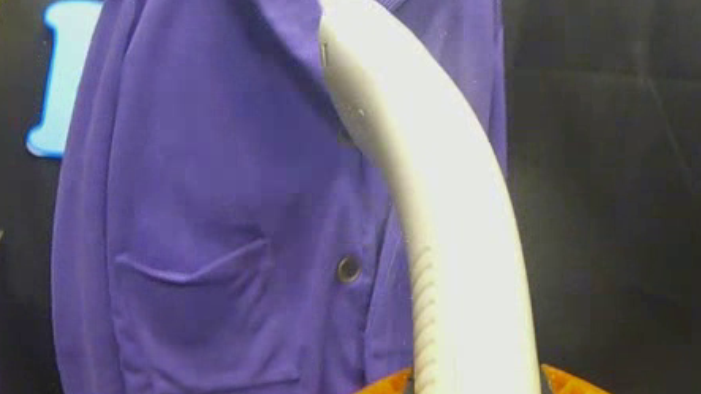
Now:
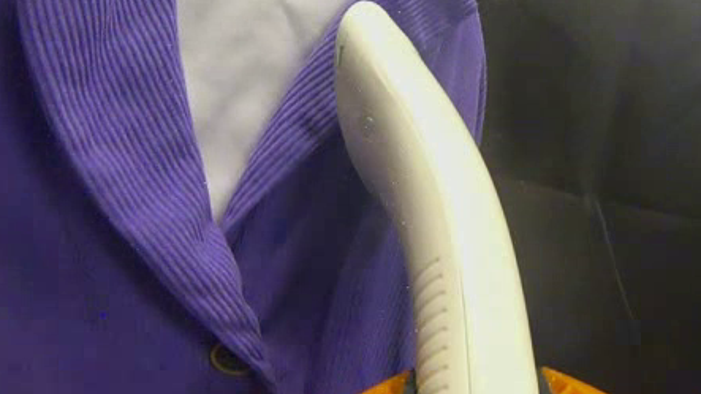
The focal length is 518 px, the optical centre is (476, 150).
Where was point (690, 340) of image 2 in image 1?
out of view
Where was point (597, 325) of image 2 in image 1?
[661, 178]
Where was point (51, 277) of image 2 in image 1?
[262, 84]
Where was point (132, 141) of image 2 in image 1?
[299, 18]
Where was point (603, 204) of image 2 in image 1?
[656, 80]
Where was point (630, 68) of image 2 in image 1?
out of view
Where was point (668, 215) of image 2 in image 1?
out of view
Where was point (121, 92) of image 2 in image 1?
out of view
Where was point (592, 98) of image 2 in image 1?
out of view
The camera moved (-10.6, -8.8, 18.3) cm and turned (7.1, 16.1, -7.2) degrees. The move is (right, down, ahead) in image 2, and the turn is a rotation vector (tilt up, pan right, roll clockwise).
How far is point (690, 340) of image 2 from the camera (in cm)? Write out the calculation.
Match in image 1: out of view, so can't triangulate
Estimated depth ≈ 56.6 cm
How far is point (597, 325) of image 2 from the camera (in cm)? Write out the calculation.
Match in image 1: (661, 178)
Lens distortion: too large to triangulate
Estimated depth ≈ 63.6 cm
